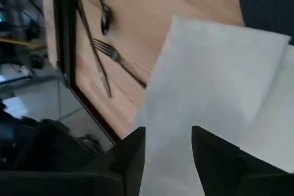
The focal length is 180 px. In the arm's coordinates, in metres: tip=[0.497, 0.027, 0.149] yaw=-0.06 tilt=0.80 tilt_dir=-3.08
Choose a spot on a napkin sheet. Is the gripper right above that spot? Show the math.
Napkin sheet: at (214, 85)
Spot straight below the gripper: (257, 80)
Gap right in the image: about -0.049 m
Gap up in the image: about -0.016 m
Image right, in the arm's axes = (cos(yaw), sin(yaw)) = (cos(-0.06), sin(-0.06)) = (0.998, -0.060)
Image up, in the arm's axes = (-sin(yaw), cos(yaw)) = (0.060, 0.998)
Move = gap right * image right + gap up * image up = -0.049 * (0.998, -0.060) + (-0.016) * (0.060, 0.998) = (-0.050, -0.013) m
Target = tip + move = (0.497, 0.027) + (-0.050, -0.013) = (0.447, 0.014) m
Length of the move = sqrt((-0.050)^2 + (-0.013)^2) = 0.052 m
Lined up (within 0.02 m)? 0.052 >= 0.02, so no
